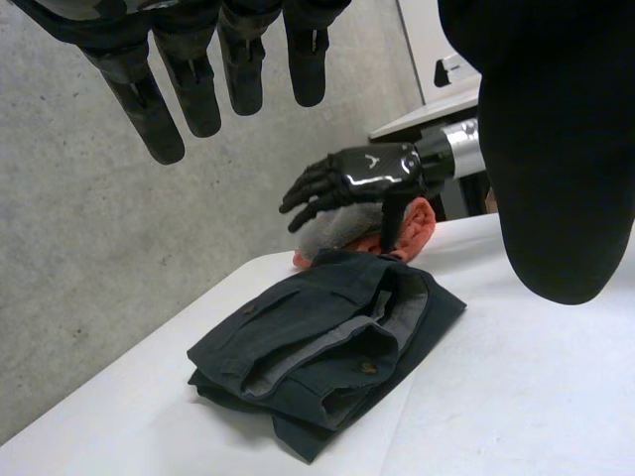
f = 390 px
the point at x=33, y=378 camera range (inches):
22
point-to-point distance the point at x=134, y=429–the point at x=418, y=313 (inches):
14
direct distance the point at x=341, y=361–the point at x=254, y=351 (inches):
3
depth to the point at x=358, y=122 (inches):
67
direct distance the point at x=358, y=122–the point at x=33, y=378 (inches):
58
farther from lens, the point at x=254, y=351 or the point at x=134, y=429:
point at x=134, y=429
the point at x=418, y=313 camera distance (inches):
16
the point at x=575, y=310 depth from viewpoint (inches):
15
